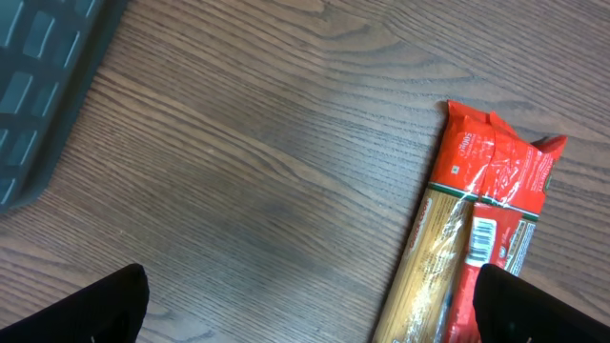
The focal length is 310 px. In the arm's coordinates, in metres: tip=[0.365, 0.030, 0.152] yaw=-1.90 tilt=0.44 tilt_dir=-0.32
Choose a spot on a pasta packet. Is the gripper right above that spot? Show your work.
Pasta packet: at (492, 168)
Going straight down, the gripper lands at: (306, 209)
Gap right in the picture ≈ 0.130 m
Gap up in the picture ≈ 0.036 m
Picture right, in the arm's axes = (cos(yaw), sin(yaw)) = (cos(-1.90), sin(-1.90)) = (-0.323, -0.946)
Picture up, in the arm's axes = (-sin(yaw), cos(yaw)) = (0.946, -0.323)
Move = gap right · picture right + gap up · picture up = 0.130 · (-0.323, -0.946) + 0.036 · (0.946, -0.323) = (-0.008, -0.135) m
Target = tip + move = (0.365, 0.030) + (-0.008, -0.135) = (0.357, -0.105) m
Length of the move = √((-0.008)² + (-0.135)²) = 0.135 m
Lined up (within 0.02 m)? 0.135 ≥ 0.02, so no
